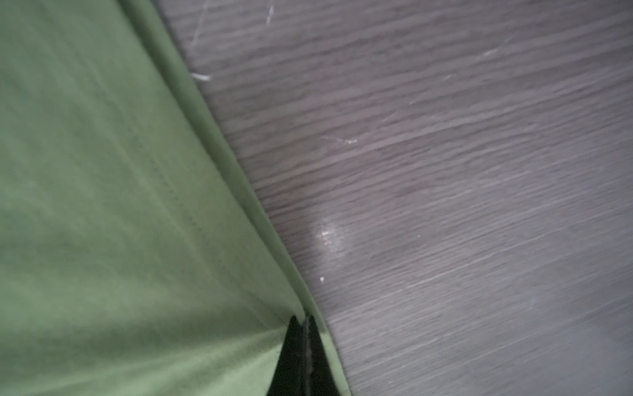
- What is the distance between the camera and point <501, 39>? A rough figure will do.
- 7 cm
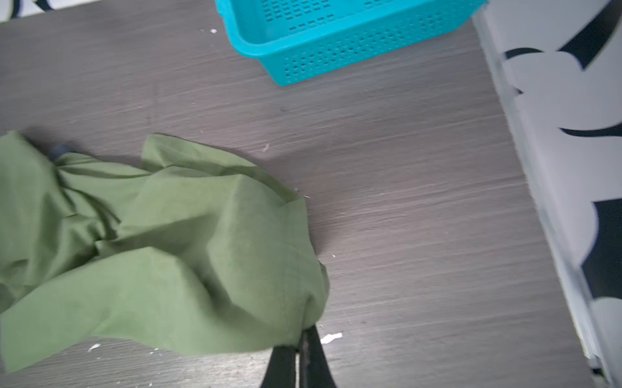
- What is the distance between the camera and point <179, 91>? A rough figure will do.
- 34 cm
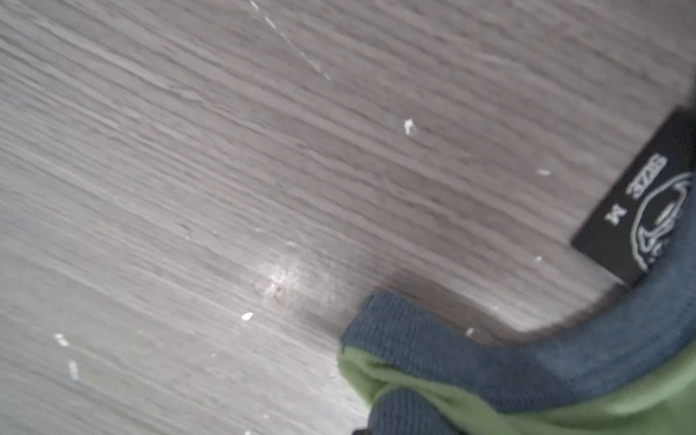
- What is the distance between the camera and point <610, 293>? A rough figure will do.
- 10 cm
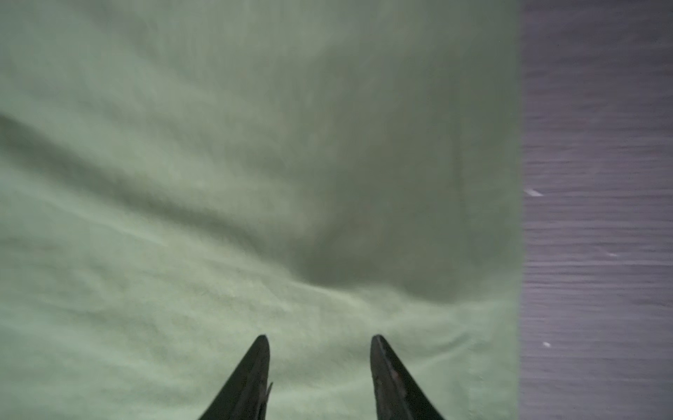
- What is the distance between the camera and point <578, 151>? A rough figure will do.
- 10 cm
